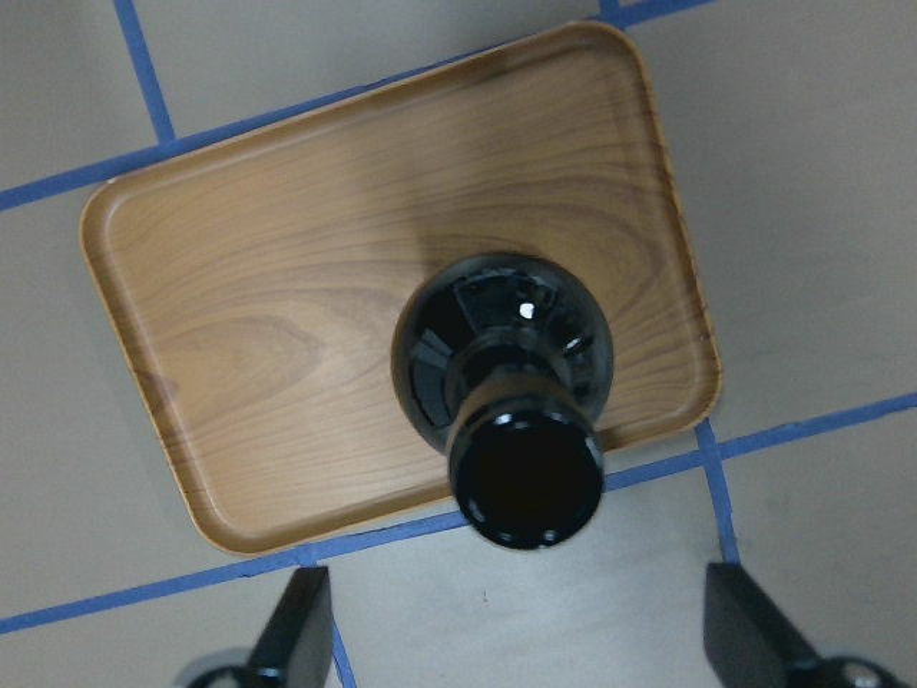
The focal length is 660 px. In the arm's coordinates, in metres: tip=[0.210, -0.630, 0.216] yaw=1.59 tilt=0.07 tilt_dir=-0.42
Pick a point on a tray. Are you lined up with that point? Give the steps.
Tray: at (260, 258)
Where the gripper would land: (495, 383)
Error right in the image ≈ -0.128 m
Error up in the image ≈ 0.071 m
Image right, in the arm's axes = (cos(yaw), sin(yaw)) = (cos(1.59), sin(1.59)) = (-0.019, 1.000)
Image up, in the arm's axes = (-sin(yaw), cos(yaw)) = (-1.000, -0.019)
Move = error right × image right + error up × image up = -0.128 × (-0.019, 1.000) + 0.071 × (-1.000, -0.019) = (-0.069, -0.129) m
New position = tip + move = (0.210, -0.630) + (-0.069, -0.129) = (0.141, -0.759) m
Distance to move = √((-0.069)² + (-0.129)²) = 0.146 m
Lined up (within 0.02 m)? 0.146 ≥ 0.02, so no
